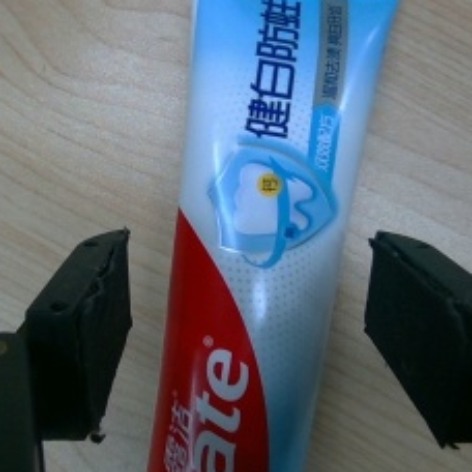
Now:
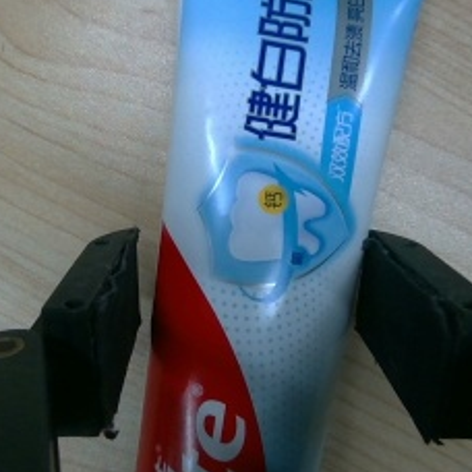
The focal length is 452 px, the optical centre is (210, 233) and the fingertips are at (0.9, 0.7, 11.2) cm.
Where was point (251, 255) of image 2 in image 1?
[251, 229]
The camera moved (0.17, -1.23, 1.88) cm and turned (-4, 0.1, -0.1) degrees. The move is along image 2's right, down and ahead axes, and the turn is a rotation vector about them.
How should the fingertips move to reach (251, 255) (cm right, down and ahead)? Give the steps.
In image 1: (251, 229)
Lens distortion: small
Corrected for the turn = (251, 229) rotated by (4, -0.1, 0.1) degrees = (250, 197)
Disparity in y = 197 - 255 = -58 px
Pixels from centre = 197 - 233 = -36 px
Depth = (focal length * move down - pixels from centre * move ahead) / disparity = (452 * (-1.23) - (-36) * 1.88) / (-58) = (-555.96 - (-67.68)) / (-58) = -488.28 / (-58) = 8.4 cm
Right of the camera = (x - centre x) * depth / focal length = (251 - 210) * 8.4 / 452 = 0.8 cm
Down from the camera = (y - centre y) * depth / focal length = (255 - 233) * 8.4 / 452 = 0.4 cm
Offset = (right, down, depth) - fingertips = (0.8, 0.4, 8.4) - (0.9, 0.7, 11.2) = (-0.1, -0.3, -2.8) cm
Between the fingers? maybe
